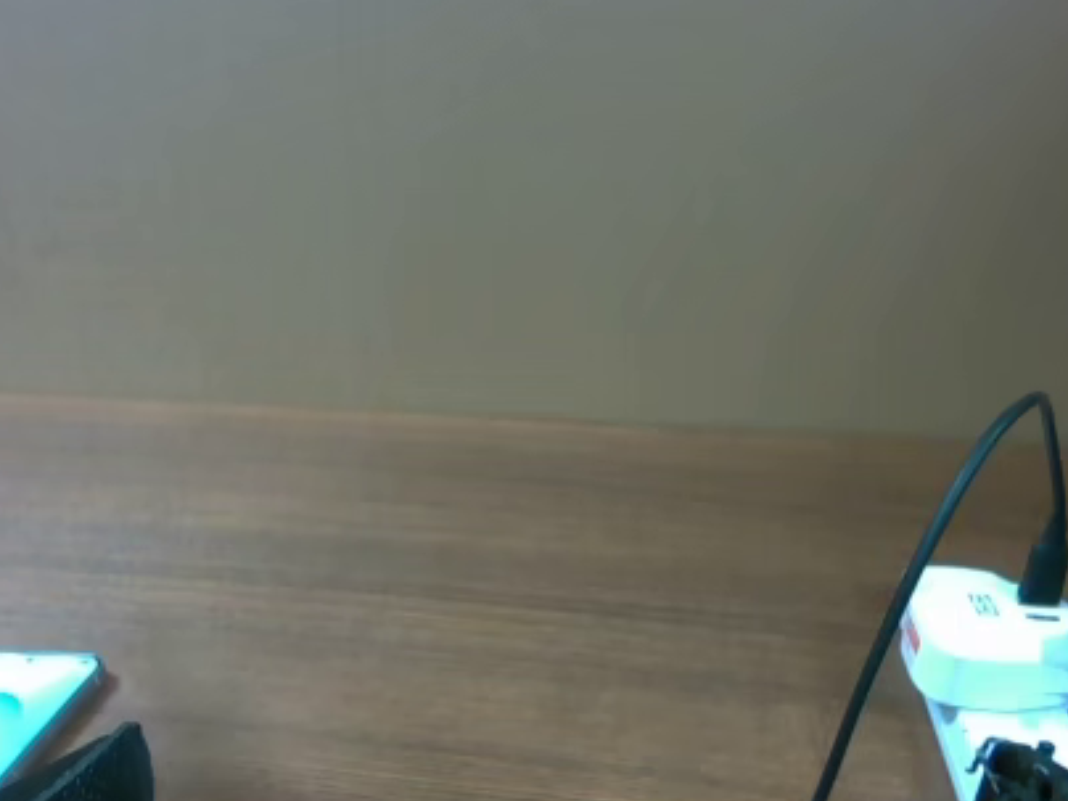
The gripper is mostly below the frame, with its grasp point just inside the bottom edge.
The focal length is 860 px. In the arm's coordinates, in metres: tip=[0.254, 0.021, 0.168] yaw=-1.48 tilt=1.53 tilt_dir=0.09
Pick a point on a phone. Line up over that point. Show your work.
Phone: pixel (1, 699)
Where the gripper would land: below the image
Error right in the image ≈ -0.236 m
Error up in the image ≈ 0.202 m
Image right, in the arm's axes = (cos(yaw), sin(yaw)) = (cos(-1.48), sin(-1.48)) = (0.091, -0.996)
Image up, in the arm's axes = (-sin(yaw), cos(yaw)) = (0.996, 0.091)
Move = error right × image right + error up × image up = -0.236 × (0.091, -0.996) + 0.202 × (0.996, 0.091) = (0.180, 0.253) m
New position = tip + move = (0.254, 0.021) + (0.180, 0.253) = (0.434, 0.274) m
Length of the move = √(0.180² + 0.253²) = 0.310 m
Lined up already (within 0.02 m)? 0.310 ≥ 0.02, so no
